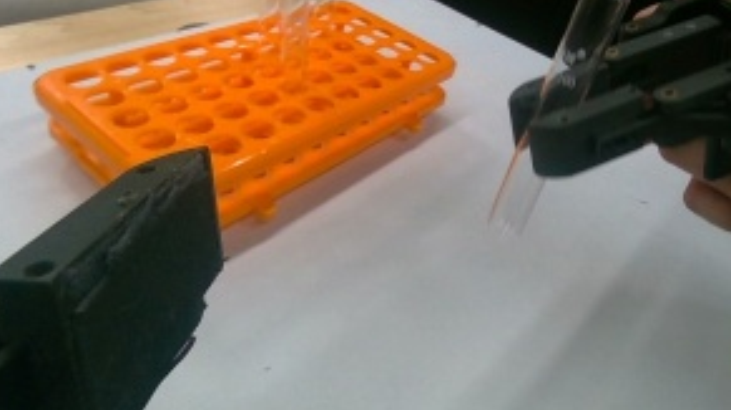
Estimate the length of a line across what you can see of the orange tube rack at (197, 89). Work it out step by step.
Real size ≈ 23.9 cm
Edges: (82, 163), (452, 70)
Apparent size = √((452 − 82)² + (163 − 70)²) = 382 px
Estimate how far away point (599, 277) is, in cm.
32.7
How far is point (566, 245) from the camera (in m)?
0.343
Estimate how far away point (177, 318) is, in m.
0.078
